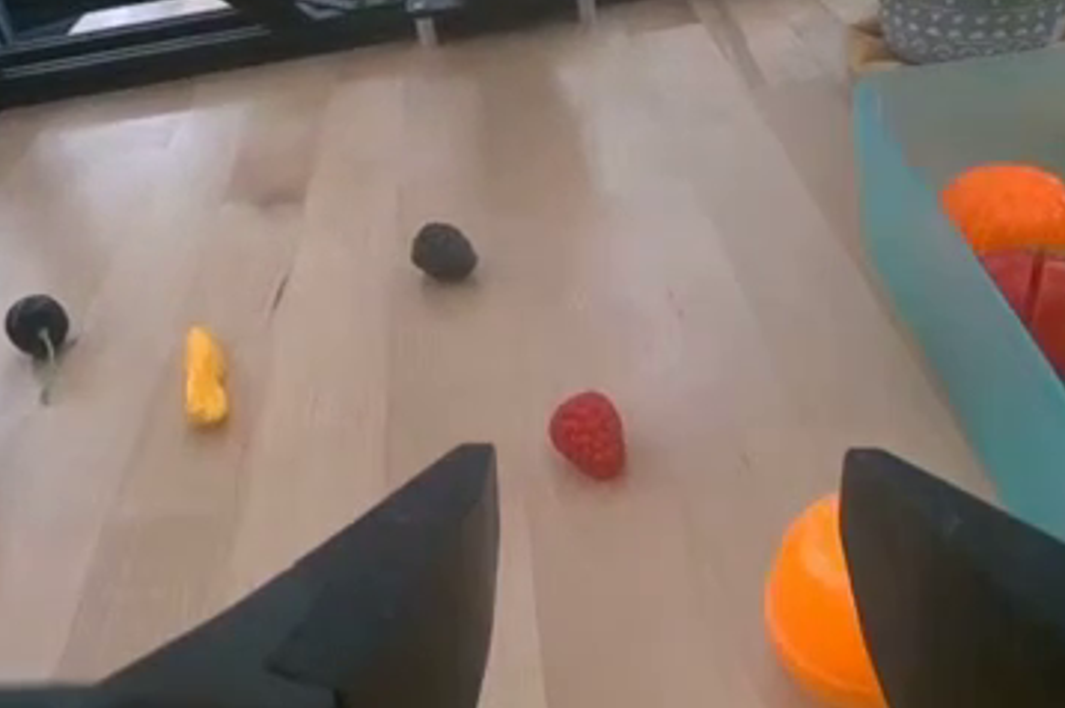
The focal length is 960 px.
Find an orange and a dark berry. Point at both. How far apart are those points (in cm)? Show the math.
Orange: at (813, 629), depth ≈ 23.1 cm
Dark berry: at (444, 251), depth ≈ 40.3 cm
Offset across the image ≈ 15.6 cm
Depth offset = 40.3 − 23.1 = 17.2 cm
Distance = √(offset across the image² + depth offset²) = √(15.6² + 17.2²) = 23.2 cm
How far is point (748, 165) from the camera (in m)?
0.462
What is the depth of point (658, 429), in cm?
32.9
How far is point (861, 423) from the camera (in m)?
0.320
